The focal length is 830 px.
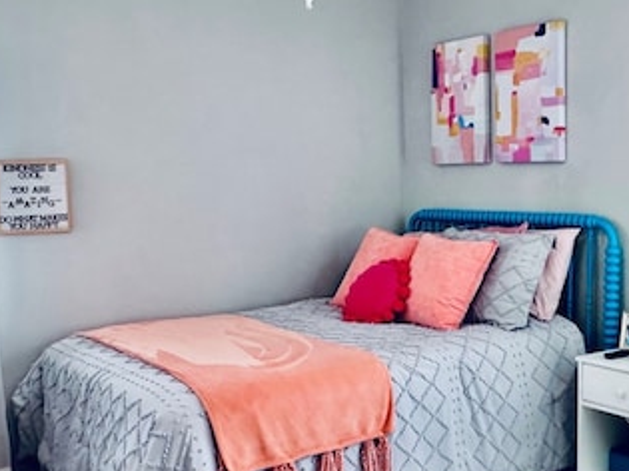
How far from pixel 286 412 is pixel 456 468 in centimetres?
81

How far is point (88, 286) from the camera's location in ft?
13.2

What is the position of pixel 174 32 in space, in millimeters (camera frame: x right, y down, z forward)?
(-673, -994, 4180)

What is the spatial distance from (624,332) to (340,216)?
1.84 meters

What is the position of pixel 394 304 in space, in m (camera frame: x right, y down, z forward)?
(0.37, 0.32, 3.76)

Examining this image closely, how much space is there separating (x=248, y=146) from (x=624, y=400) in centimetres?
231

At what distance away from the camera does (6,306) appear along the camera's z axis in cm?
387

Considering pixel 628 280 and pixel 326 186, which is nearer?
pixel 628 280

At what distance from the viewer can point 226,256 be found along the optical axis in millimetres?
4369

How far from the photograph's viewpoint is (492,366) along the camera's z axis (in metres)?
3.27

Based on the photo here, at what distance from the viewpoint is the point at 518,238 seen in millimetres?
3708

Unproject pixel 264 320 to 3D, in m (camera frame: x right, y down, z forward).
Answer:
(-0.23, 0.40, 3.94)

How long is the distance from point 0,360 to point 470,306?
6.85 ft

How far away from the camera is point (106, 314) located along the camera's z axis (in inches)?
161

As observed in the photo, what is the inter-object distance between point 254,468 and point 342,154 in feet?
7.82

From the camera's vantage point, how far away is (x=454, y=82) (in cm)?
442

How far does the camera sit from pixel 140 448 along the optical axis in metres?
2.69

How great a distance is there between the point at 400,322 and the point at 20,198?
5.83ft

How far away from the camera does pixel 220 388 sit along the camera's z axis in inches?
107

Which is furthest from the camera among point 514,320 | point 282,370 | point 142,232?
point 142,232

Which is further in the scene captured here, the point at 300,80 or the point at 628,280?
the point at 300,80

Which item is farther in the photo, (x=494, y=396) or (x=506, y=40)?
(x=506, y=40)

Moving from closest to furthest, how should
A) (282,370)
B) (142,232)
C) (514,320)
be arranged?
(282,370)
(514,320)
(142,232)
